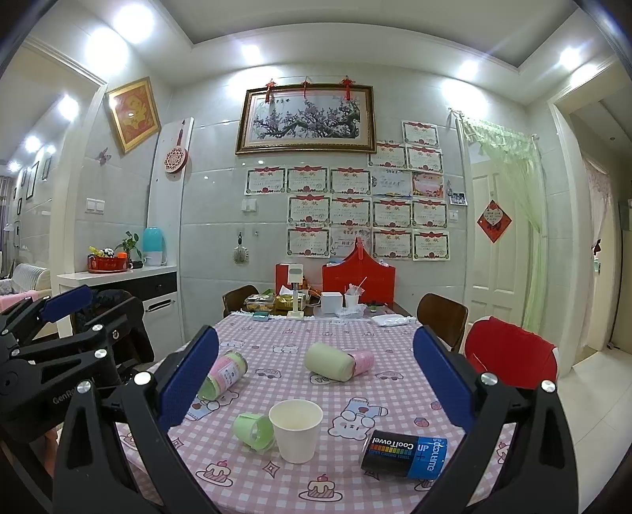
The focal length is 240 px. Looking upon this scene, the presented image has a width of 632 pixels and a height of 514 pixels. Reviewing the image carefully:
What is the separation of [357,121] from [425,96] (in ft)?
2.108

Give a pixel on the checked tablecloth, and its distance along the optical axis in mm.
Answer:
[276, 344], 729 mm

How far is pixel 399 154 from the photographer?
1468 mm

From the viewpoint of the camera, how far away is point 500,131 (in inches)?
54.17

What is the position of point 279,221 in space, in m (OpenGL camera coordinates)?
(-0.222, 0.238, -1.544)

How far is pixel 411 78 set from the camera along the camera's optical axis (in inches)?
56.18

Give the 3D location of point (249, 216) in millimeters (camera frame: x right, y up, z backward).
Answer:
(-423, 281, -1557)

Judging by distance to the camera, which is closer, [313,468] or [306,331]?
[313,468]

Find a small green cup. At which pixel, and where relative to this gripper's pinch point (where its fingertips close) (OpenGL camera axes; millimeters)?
(252, 431), offset (-88, -207, -144)

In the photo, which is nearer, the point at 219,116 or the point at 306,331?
the point at 306,331

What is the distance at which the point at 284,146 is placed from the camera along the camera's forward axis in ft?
4.972

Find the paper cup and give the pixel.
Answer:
(296,429)

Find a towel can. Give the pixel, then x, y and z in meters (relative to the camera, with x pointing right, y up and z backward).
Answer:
[405,455], at (0.112, -0.242, -0.212)

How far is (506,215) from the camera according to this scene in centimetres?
175.6

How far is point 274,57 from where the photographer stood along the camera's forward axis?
4.646 ft

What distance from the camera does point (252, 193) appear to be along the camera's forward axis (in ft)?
5.088

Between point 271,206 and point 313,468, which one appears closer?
point 313,468

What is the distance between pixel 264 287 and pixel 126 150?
1438 millimetres

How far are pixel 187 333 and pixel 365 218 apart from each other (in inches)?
60.41

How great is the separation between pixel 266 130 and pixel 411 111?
3.499ft

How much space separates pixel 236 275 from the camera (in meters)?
1.577
